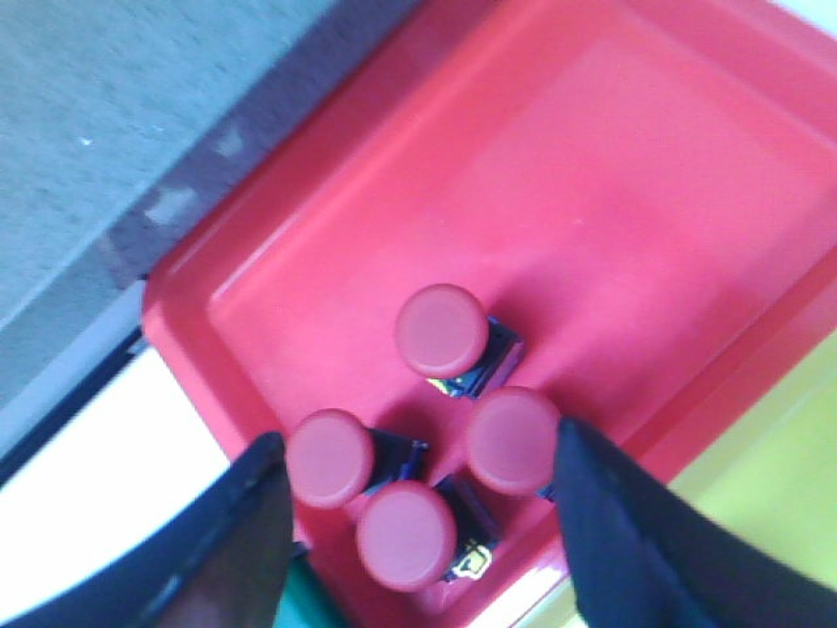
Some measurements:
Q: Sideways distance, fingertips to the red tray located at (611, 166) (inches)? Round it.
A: right 4in
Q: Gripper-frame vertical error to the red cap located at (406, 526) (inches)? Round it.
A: down 4in
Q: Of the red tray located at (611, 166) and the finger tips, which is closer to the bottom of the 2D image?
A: the finger tips
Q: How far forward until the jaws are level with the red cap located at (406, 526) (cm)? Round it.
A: 9cm
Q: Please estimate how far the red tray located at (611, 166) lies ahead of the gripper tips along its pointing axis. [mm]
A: 228mm
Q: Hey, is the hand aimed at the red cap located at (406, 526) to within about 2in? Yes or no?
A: no
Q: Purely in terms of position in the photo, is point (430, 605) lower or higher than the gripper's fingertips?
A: lower
